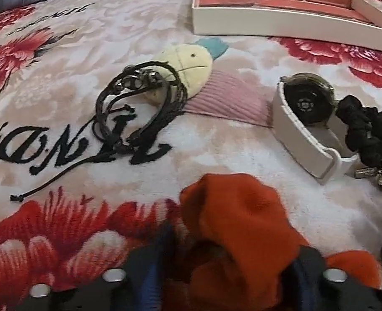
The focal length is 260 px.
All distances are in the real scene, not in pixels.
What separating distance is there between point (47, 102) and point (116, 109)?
8.5 cm

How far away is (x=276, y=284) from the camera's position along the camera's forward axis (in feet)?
0.250

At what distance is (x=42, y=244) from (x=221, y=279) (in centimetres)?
10.3

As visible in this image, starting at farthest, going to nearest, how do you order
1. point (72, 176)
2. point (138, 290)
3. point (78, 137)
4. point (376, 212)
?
point (78, 137), point (72, 176), point (376, 212), point (138, 290)

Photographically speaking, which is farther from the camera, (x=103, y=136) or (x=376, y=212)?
(x=103, y=136)

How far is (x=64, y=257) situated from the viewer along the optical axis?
11.9 centimetres

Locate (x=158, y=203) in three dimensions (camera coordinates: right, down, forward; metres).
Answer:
(-0.018, 0.026, 0.141)

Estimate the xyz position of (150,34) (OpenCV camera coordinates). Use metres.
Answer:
(-0.054, -0.151, 0.299)

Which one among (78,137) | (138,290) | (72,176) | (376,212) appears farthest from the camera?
(78,137)

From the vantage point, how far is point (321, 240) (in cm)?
11.7

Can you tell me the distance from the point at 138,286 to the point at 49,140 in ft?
0.513

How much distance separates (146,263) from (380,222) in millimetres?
128

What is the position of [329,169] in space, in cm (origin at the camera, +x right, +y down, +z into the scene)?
(8.0, 0.8, 13.6)

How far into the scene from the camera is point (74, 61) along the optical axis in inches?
10.91

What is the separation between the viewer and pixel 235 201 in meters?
0.093

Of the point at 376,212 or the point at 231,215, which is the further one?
the point at 376,212

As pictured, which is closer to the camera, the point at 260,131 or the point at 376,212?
the point at 376,212

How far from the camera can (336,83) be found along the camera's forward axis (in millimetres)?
215

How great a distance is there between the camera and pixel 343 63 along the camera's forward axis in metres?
0.241

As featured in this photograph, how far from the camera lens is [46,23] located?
1.449 feet

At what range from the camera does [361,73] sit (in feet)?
0.743

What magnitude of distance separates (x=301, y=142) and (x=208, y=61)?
9.1 cm
